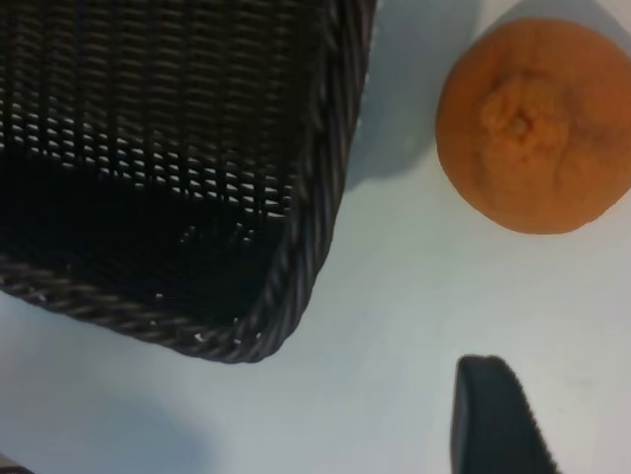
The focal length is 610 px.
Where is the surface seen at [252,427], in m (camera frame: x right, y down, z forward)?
(-0.041, 0.123, 0.403)

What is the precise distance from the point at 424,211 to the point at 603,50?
119 millimetres

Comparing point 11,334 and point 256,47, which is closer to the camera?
point 256,47

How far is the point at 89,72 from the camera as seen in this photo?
0.359m

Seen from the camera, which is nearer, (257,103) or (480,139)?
(480,139)

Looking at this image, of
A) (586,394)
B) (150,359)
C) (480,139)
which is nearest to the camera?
(480,139)

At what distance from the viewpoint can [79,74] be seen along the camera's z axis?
0.360m

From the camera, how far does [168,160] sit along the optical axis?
352mm

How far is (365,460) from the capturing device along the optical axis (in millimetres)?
376

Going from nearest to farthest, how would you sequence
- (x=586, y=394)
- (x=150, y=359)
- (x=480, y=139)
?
(x=480, y=139), (x=586, y=394), (x=150, y=359)

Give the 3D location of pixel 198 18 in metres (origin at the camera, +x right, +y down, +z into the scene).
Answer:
(-0.065, -0.122, 0.336)

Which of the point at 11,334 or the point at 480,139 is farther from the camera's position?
the point at 11,334

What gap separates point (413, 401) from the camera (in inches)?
14.11

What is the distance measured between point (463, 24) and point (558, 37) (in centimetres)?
6.3

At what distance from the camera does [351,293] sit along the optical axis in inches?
14.27

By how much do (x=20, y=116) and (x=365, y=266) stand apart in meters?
0.227

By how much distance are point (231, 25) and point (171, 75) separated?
0.046m

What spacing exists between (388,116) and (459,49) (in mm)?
51

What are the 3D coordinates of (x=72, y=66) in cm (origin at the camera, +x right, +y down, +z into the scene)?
(-14.4, -10.1, 36.0)

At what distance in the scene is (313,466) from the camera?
390mm

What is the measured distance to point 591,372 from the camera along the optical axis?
31.9 cm

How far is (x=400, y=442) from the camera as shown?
36.6 centimetres

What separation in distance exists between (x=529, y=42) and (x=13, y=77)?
11.63 inches
